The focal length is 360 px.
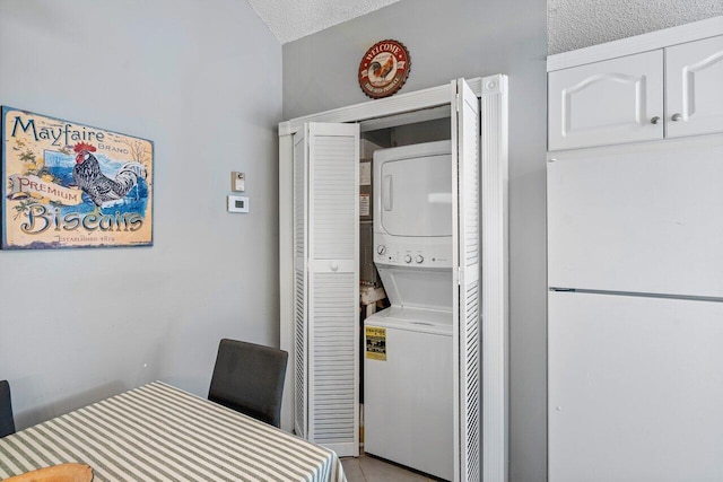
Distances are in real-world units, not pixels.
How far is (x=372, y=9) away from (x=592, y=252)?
1899mm

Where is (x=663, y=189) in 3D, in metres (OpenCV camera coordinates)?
(1.13, -0.19, 1.34)

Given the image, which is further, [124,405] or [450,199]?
[450,199]

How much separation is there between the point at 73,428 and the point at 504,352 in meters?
1.79

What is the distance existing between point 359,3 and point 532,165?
4.80ft

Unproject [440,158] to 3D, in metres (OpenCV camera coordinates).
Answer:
(0.45, -0.47, 2.06)

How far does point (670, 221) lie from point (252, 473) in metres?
1.65

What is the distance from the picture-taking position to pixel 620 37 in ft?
5.35

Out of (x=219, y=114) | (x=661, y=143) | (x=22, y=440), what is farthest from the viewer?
(x=219, y=114)

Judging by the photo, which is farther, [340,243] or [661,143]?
[340,243]

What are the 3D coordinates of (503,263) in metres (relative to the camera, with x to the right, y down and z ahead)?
(0.71, 0.11, 1.80)

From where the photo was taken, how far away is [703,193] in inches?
50.3

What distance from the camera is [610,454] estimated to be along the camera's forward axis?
1.45 m

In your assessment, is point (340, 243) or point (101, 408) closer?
point (101, 408)

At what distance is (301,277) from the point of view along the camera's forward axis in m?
2.29

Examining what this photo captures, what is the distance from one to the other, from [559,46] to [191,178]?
6.62ft

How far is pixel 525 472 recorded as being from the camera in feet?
5.95

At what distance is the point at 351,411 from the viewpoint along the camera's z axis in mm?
2221

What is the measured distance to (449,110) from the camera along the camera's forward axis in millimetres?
1995

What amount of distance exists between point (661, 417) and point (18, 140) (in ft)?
8.75

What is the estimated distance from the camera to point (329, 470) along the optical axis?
3.56 ft

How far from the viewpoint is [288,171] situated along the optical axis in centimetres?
244

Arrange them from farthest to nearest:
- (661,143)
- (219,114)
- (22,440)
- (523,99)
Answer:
(219,114)
(523,99)
(661,143)
(22,440)
